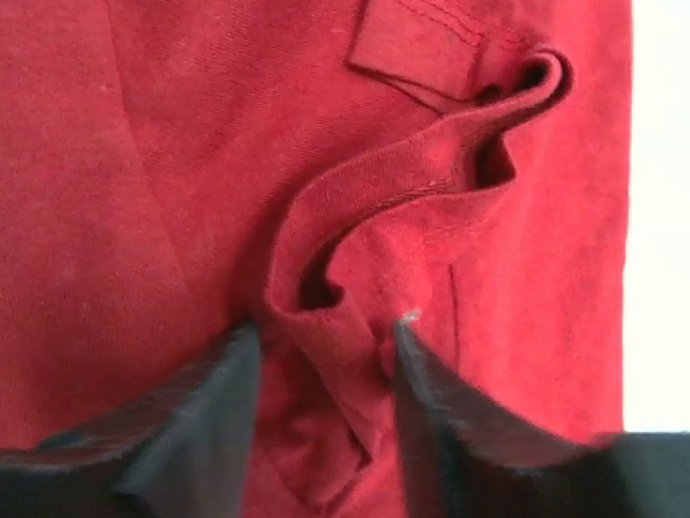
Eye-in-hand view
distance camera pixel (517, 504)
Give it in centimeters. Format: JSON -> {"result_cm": 4.6}
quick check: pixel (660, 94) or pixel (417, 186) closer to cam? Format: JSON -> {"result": "pixel (417, 186)"}
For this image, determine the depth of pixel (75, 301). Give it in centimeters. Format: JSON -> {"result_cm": 12.5}
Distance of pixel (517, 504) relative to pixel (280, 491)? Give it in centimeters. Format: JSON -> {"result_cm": 12.4}
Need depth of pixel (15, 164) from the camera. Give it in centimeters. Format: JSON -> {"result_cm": 11.5}
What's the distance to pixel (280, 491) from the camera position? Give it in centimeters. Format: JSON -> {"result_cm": 15.8}
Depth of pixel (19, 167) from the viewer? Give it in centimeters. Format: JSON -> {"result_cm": 11.6}
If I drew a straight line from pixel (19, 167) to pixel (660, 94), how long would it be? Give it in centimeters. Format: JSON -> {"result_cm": 23.0}
